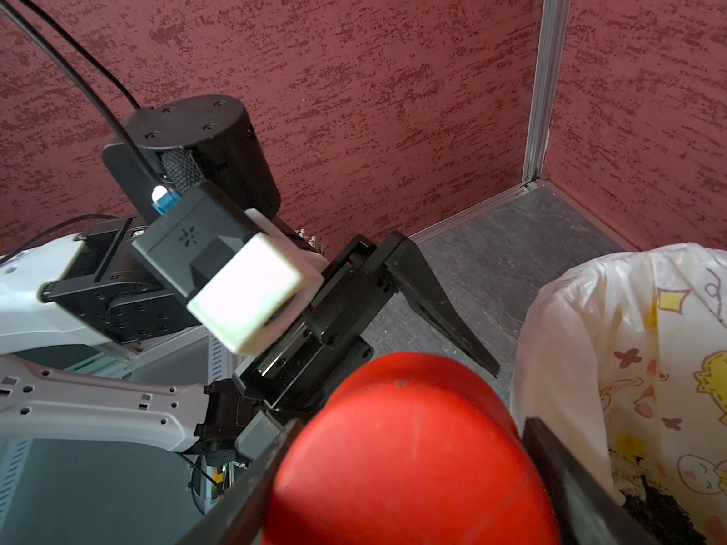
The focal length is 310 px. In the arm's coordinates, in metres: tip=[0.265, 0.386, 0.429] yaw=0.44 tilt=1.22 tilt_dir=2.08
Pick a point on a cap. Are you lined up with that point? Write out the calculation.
Cap: at (413, 462)
Where the gripper would land if lowered vertically: (411, 441)
Error right in the image ~ 0.006 m
Error up in the image ~ -0.011 m
Image right, in the arm's axes = (cos(yaw), sin(yaw)) = (cos(0.44), sin(0.44)) = (0.905, 0.426)
Image up, in the arm's axes = (-sin(yaw), cos(yaw)) = (-0.426, 0.905)
Move = error right * image right + error up * image up = 0.006 * (0.905, 0.426) + (-0.011) * (-0.426, 0.905) = (0.010, -0.007) m
New position = tip + move = (0.265, 0.386) + (0.010, -0.007) = (0.275, 0.379) m
Length of the move = sqrt(0.010**2 + (-0.007)**2) = 0.012 m
Lined up (within 0.02 m)? 0.012 < 0.02, so yes
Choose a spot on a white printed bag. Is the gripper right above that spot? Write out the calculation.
White printed bag: at (687, 331)
Where the gripper would land if lowered vertically: (411, 441)
Error right in the image ~ 0.196 m
Error up in the image ~ 0.103 m
Image right, in the arm's axes = (cos(yaw), sin(yaw)) = (cos(0.44), sin(0.44)) = (0.905, 0.426)
Image up, in the arm's axes = (-sin(yaw), cos(yaw)) = (-0.426, 0.905)
Move = error right * image right + error up * image up = 0.196 * (0.905, 0.426) + 0.103 * (-0.426, 0.905) = (0.134, 0.177) m
New position = tip + move = (0.265, 0.386) + (0.134, 0.177) = (0.399, 0.563) m
Length of the move = sqrt(0.134**2 + 0.177**2) = 0.222 m
Lined up (within 0.02 m)? 0.222 >= 0.02, so no
